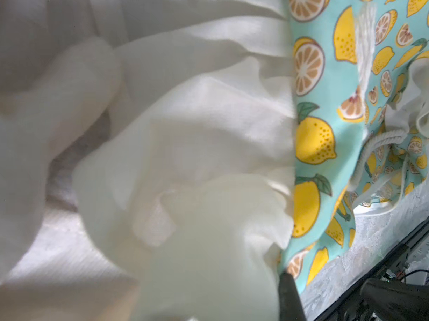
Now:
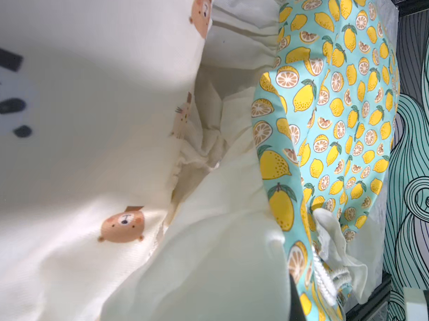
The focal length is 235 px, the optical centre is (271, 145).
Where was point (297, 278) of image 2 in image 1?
moved
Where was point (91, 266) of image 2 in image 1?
out of view
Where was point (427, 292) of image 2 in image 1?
moved
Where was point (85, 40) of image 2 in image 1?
out of view
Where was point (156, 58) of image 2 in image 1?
out of view
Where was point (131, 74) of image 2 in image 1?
out of view
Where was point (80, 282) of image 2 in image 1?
out of view
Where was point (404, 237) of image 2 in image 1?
out of view
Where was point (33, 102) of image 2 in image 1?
out of view
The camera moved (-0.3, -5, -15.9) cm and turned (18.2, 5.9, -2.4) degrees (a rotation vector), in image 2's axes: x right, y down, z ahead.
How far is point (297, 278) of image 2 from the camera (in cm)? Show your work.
Same point in image 1: it moved, so can't triangulate
Depth ≈ 9.9 cm
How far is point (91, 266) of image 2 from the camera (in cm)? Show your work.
Same point in image 1: out of view, so can't triangulate
Depth ≈ 13.5 cm
